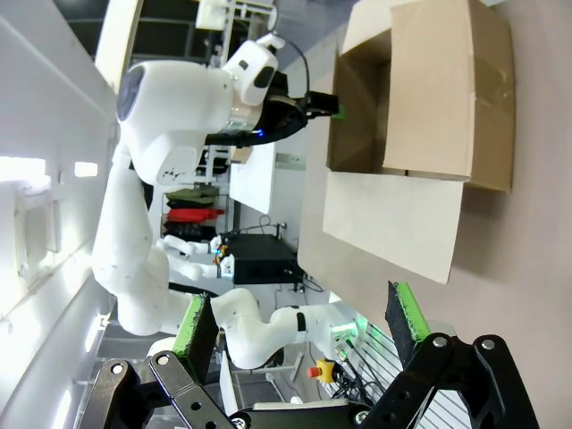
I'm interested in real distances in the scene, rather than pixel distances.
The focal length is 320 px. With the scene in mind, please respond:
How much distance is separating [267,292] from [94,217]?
253.3 cm

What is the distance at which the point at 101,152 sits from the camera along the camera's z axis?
411.7 cm

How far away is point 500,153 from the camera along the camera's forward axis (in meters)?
0.340

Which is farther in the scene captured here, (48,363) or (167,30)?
(167,30)

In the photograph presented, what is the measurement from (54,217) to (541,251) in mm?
3433

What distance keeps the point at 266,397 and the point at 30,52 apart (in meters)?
4.110

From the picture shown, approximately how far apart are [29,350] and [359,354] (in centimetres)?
250.9

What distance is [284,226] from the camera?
3.471 metres

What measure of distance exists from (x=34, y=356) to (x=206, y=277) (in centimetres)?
168.6

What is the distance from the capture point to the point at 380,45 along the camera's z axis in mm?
532

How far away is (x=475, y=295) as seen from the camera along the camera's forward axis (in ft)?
1.359

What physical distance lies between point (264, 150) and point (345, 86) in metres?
1.104

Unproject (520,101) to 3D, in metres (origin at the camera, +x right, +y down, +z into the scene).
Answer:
(0.314, -0.161, 0.336)

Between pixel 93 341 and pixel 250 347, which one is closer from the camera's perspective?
pixel 250 347

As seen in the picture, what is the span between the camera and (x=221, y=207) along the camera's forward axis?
5.181 meters

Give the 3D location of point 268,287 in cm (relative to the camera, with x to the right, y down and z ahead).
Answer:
(-21.7, 80.1, 388.1)

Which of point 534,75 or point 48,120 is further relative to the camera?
point 48,120

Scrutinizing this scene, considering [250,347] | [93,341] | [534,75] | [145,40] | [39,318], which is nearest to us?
[534,75]

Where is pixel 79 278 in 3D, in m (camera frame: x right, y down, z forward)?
(-2.398, 0.663, 3.201)

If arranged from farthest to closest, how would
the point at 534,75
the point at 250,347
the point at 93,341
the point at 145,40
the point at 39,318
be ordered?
the point at 145,40 > the point at 93,341 > the point at 39,318 > the point at 250,347 > the point at 534,75

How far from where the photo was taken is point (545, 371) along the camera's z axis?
27.9 cm

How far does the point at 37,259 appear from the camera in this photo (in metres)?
2.190

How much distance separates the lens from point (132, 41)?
4.247 m
